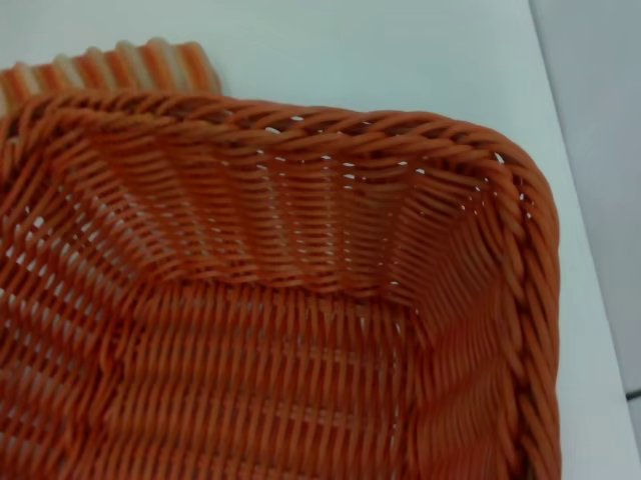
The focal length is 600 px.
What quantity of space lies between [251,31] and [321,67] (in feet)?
0.16

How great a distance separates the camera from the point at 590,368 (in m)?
0.33

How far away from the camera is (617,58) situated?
0.34 meters

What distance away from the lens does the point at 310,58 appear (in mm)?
372

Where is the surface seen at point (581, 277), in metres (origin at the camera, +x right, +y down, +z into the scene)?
(0.145, 0.021, 0.348)

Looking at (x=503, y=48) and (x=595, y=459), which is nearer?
(x=595, y=459)

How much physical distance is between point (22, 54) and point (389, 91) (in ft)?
0.71

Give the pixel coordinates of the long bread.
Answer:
(111, 65)

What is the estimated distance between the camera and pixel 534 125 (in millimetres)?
386

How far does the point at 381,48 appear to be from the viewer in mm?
386

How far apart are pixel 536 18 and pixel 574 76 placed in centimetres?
6.7

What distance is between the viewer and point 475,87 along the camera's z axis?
0.39 m

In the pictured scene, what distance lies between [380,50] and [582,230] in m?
0.17

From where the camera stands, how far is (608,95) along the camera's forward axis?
0.34 meters

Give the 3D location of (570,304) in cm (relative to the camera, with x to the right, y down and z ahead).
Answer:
(13.7, 3.6, 34.5)

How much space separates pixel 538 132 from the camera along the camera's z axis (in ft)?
1.26

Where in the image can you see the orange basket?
(261, 301)
